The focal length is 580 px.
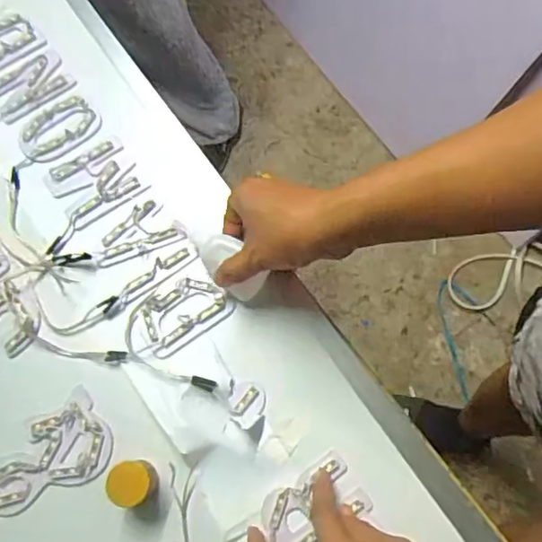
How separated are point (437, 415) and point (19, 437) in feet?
2.90

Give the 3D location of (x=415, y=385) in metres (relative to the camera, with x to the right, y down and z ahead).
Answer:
(0.309, 0.245, 1.243)

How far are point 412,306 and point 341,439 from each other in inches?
33.45

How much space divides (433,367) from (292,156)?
584mm

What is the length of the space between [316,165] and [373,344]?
0.44 meters

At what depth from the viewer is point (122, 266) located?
53.2 centimetres

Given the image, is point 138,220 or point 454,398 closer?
point 138,220

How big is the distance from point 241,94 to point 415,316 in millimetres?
680

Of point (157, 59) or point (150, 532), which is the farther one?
point (157, 59)

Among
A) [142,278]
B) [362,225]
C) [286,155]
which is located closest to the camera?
[362,225]

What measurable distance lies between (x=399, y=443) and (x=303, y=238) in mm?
207

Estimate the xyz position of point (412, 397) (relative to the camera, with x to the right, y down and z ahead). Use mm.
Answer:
(299, 267, 1226)

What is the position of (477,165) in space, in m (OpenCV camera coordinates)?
(0.129, -0.066, 0.361)

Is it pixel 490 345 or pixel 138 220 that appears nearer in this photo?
pixel 138 220

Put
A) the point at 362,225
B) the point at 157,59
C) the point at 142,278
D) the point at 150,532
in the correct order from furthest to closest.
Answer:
1. the point at 157,59
2. the point at 142,278
3. the point at 150,532
4. the point at 362,225

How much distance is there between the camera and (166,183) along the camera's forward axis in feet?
1.83

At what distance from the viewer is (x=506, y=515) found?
1.17 meters

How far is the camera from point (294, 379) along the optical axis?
505 millimetres

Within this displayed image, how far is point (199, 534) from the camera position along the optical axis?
469 millimetres

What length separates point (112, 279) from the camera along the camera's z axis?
52.7 cm

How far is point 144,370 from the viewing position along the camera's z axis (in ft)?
1.65

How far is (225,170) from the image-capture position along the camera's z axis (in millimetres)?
1347

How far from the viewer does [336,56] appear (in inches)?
80.79
